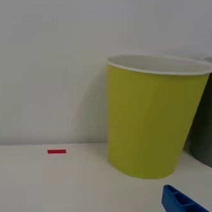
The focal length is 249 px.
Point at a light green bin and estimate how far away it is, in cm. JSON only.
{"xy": [154, 114], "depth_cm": 44.7}
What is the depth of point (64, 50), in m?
0.562
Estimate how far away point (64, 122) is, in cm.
63.4
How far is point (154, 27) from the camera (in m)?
0.565
